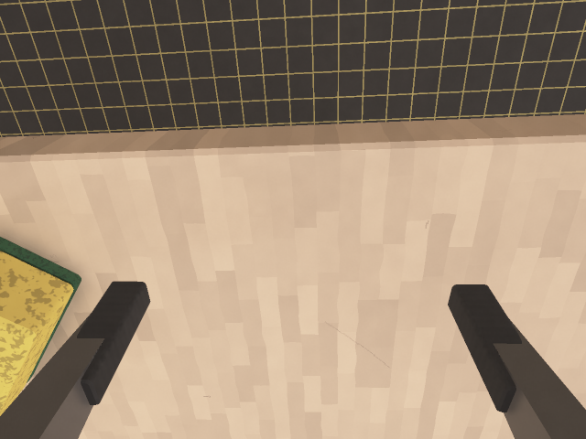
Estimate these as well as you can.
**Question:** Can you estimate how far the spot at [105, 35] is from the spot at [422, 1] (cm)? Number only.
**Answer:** 61.7

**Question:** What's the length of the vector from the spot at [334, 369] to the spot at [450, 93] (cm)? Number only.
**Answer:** 75.1

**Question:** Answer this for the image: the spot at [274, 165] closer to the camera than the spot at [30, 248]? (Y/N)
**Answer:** Y

